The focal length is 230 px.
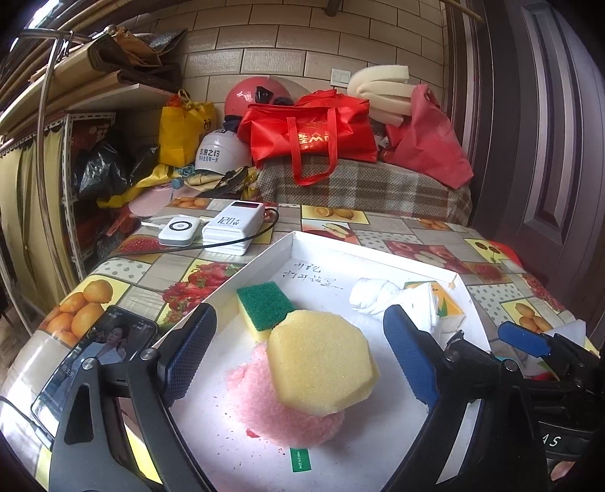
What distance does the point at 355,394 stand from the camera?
9.9cm

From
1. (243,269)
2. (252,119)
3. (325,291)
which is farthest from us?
(252,119)

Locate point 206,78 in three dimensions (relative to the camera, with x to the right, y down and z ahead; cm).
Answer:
(-41.1, -74.3, 76.9)

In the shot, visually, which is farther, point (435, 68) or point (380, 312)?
point (435, 68)

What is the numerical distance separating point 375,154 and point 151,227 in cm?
65.0

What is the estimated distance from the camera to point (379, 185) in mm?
661

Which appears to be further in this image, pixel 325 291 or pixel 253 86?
pixel 253 86

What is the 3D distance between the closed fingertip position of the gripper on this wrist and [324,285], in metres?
0.155

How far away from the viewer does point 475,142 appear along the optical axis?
0.633 m

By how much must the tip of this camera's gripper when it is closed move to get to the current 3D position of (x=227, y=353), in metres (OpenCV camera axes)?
(-0.060, 0.054, 0.044)

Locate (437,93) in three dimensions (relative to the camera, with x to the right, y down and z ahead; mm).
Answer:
(665, -742, 795)

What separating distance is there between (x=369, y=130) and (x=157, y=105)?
868mm

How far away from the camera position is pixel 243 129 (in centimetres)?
62.6

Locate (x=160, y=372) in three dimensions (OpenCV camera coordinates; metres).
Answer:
(-0.049, 0.044, 0.063)

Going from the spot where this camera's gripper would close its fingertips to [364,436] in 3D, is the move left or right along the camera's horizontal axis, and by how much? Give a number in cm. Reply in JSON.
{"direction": "right", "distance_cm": 4.5}

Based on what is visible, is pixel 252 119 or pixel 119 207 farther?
pixel 119 207

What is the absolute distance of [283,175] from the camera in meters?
0.661

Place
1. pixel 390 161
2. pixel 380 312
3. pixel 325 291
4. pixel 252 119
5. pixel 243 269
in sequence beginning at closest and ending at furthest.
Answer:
pixel 380 312 → pixel 243 269 → pixel 325 291 → pixel 252 119 → pixel 390 161

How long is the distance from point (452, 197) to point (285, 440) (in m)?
0.779

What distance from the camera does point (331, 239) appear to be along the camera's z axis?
31.7cm

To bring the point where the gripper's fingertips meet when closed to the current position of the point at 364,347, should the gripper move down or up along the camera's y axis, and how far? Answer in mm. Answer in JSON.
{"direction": "down", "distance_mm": 25}

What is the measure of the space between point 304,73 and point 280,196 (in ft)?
1.938

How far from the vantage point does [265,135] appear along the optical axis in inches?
23.47

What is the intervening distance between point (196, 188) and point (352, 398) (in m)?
0.745

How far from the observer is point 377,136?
2.514ft

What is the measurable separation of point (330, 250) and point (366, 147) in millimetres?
479

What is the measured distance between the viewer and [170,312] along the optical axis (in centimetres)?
20.9
